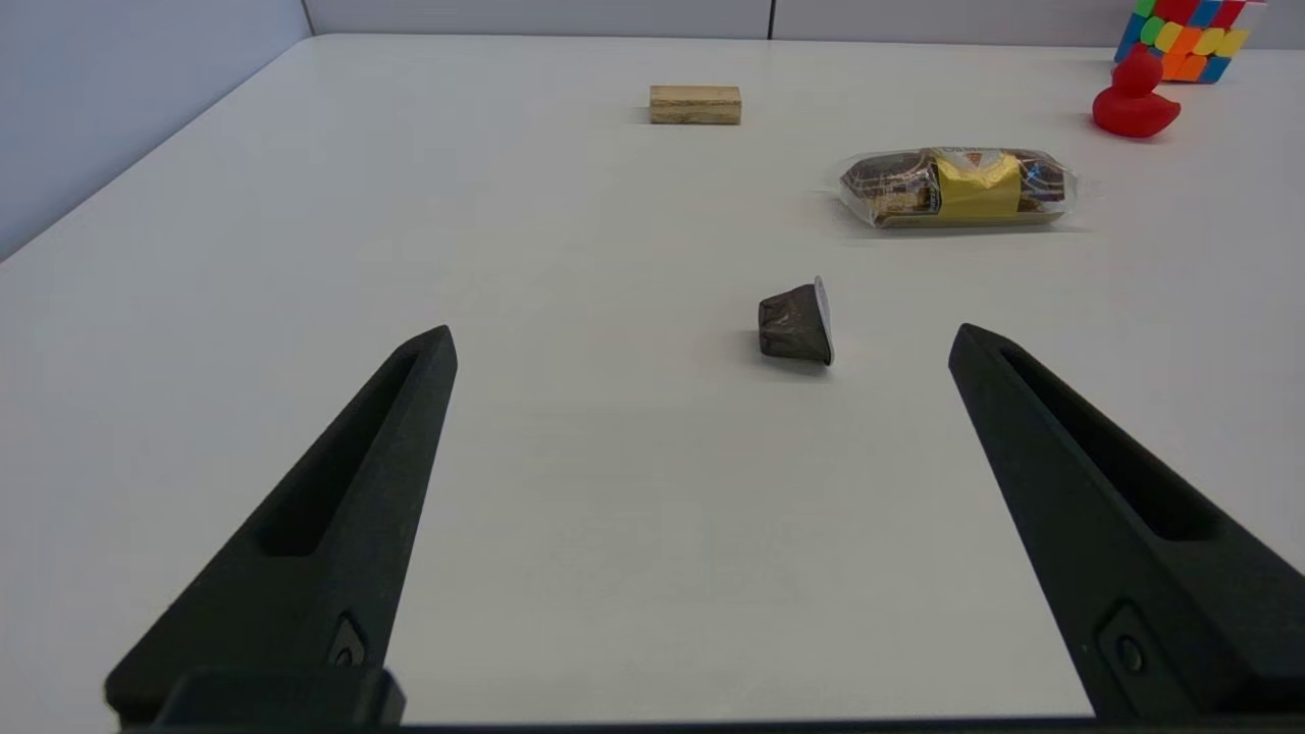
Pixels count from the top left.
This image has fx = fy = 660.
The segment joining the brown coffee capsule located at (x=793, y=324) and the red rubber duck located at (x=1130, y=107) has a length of 0.33 m.
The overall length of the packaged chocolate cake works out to 0.12 m.
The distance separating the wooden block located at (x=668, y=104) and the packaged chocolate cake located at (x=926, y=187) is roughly 0.18 m.
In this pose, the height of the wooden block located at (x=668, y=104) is 0.02 m.
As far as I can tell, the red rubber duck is 0.42 m from the camera.
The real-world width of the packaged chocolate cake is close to 0.04 m.
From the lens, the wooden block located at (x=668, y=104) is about 0.42 m away.
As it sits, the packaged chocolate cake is 0.03 m tall.
